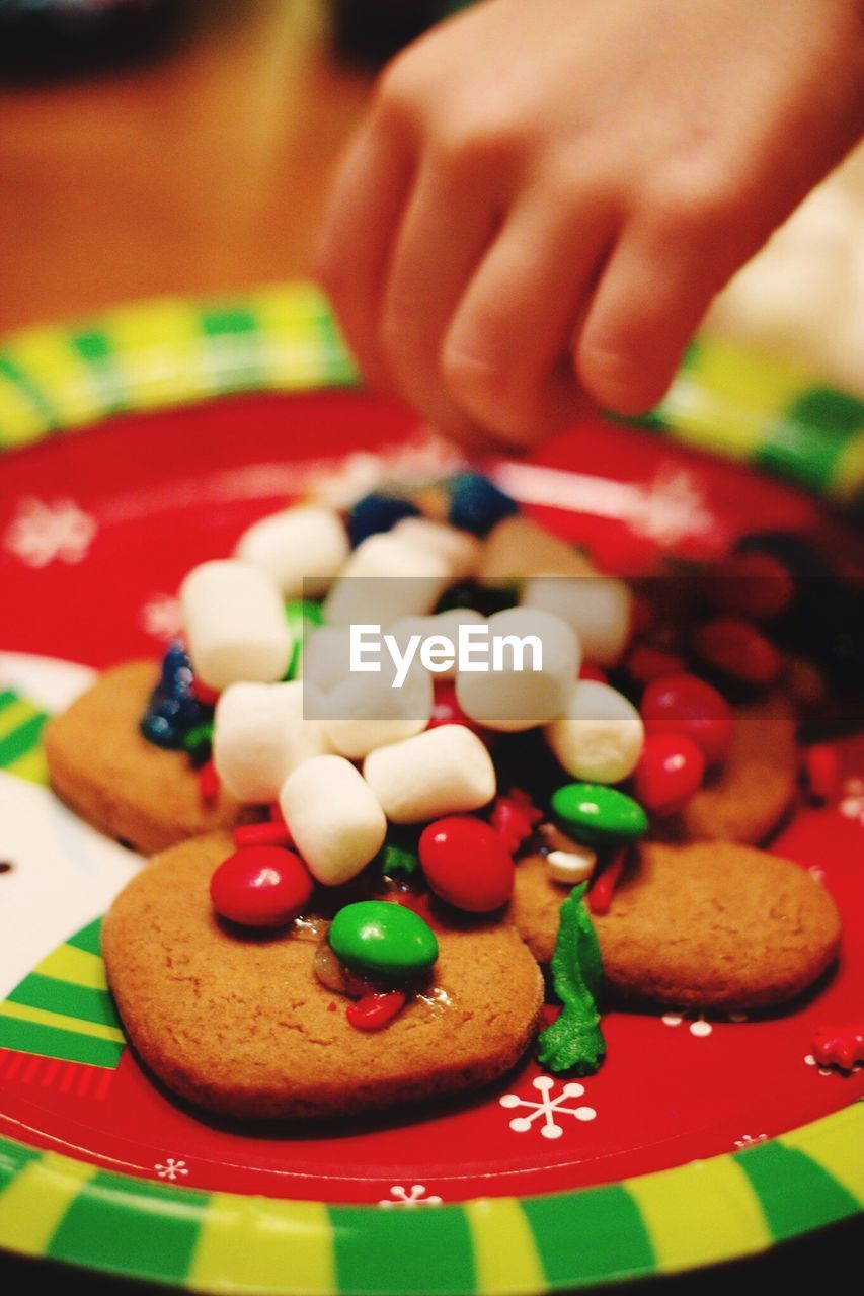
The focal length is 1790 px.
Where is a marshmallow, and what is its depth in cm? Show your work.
Location: (430, 776)
Endpoints: (369, 785), (493, 764)
Size in pixels = √((493 - 369)² + (785 - 764)²) = 126 px
True size ≈ 1.4 cm
Depth = focal length × true size / size in pixels = 1790 × 1.4 / 126 = 19.9 cm
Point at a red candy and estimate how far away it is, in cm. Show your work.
Location: (467, 864)
Endpoints: (433, 823), (501, 905)
Size in pixels = √((501 - 433)² + (905 - 823)²) = 107 px
True size ≈ 1.2 cm
Depth = focal length × true size / size in pixels = 1790 × 1.2 / 107 = 20.1 cm
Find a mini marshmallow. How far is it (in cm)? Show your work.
Location: (235, 624)
Endpoints: (212, 563), (257, 681)
Size in pixels = √((257 - 212)² + (681 - 563)²) = 126 px
True size ≈ 1.5 cm
Depth = focal length × true size / size in pixels = 1790 × 1.5 / 126 = 21.3 cm
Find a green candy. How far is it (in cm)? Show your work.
Location: (383, 940)
Endpoints: (329, 925), (438, 956)
Size in pixels = √((438 - 329)² + (956 - 925)²) = 113 px
True size ≈ 1.2 cm
Depth = focal length × true size / size in pixels = 1790 × 1.2 / 113 = 19.0 cm
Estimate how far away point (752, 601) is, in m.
0.244
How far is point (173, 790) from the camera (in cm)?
21.6
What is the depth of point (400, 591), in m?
0.224
